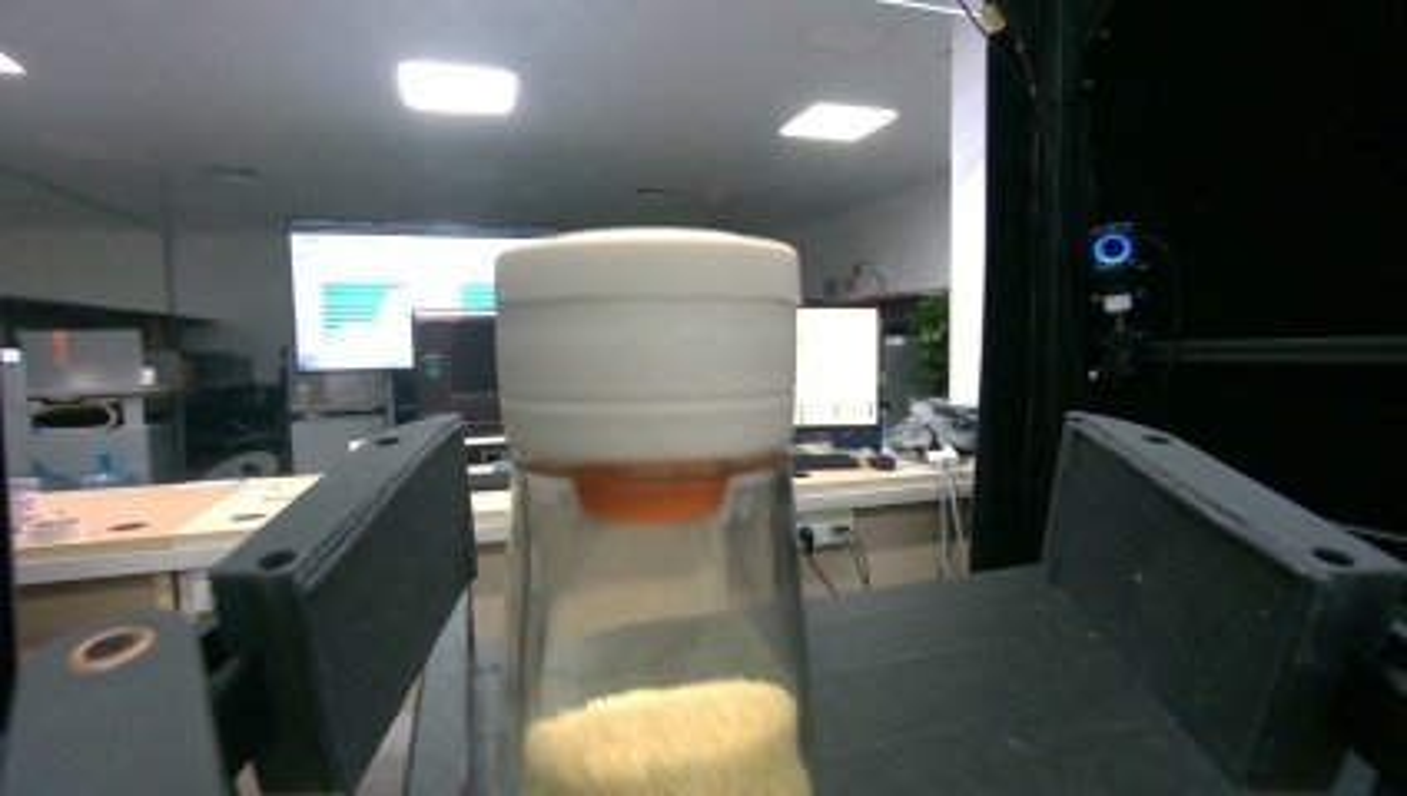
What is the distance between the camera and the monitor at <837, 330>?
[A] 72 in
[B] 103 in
[A]
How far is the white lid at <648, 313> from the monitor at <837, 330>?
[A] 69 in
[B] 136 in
[A]
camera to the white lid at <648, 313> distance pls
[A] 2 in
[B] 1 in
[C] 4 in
[C]
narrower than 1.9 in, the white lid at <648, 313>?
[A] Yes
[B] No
[A]
